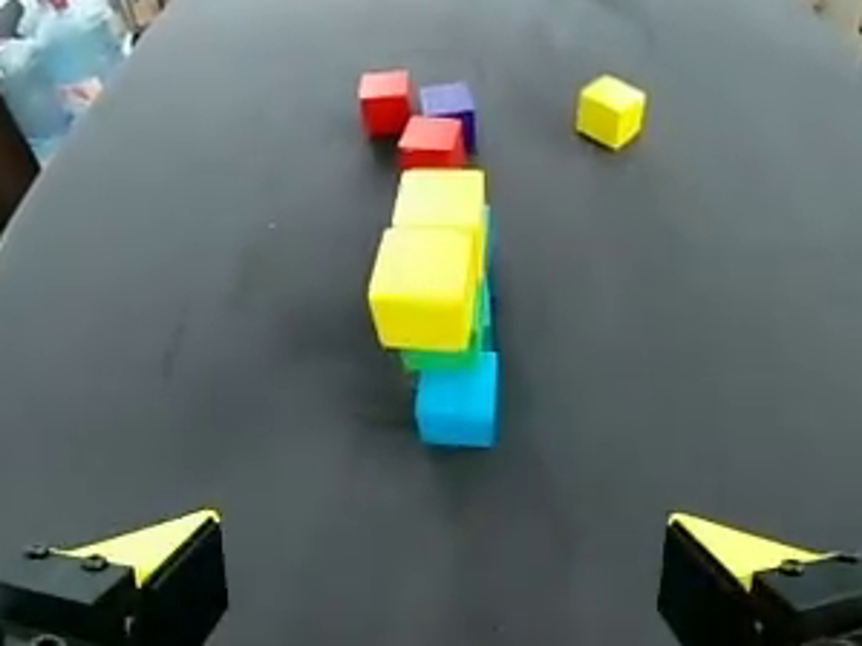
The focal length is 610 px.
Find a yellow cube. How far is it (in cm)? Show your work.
Position in the image: (422, 289)
Edge pixels: (423, 229), (423, 350)
Apparent span = 350 - 229 = 121 px
Actual span: about 4.0 cm
Depth = focal length * actual span / apparent span = 610 * 4.0 / 121 = 20.2 cm
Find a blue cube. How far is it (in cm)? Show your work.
Position in the image: (454, 405)
Edge pixels: (416, 399), (494, 399)
Apparent span = 494 - 416 = 78 px
Actual span: about 3.0 cm
Depth = focal length * actual span / apparent span = 610 * 3.0 / 78 = 23.5 cm
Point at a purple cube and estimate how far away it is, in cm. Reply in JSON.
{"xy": [448, 102], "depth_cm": 34.8}
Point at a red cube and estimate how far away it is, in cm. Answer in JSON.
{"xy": [384, 87], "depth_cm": 36.4}
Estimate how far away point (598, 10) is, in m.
0.474
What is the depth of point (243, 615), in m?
0.211
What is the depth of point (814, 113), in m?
0.378
